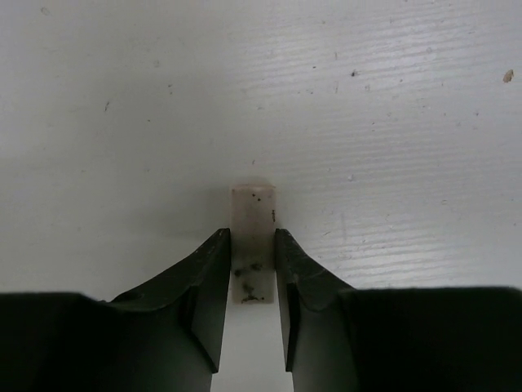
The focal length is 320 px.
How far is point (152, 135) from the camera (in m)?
0.14
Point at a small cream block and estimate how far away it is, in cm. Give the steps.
Location: (253, 205)
Edges: (252, 184), (252, 303)
Span in pixels = 303 - 184 = 119 px
True span ≈ 5.3 cm
Distance from the camera = focal length × true span / span in pixels = 320 × 5.3 / 119 = 14.3 cm
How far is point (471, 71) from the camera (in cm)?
14.2
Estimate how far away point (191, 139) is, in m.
0.14
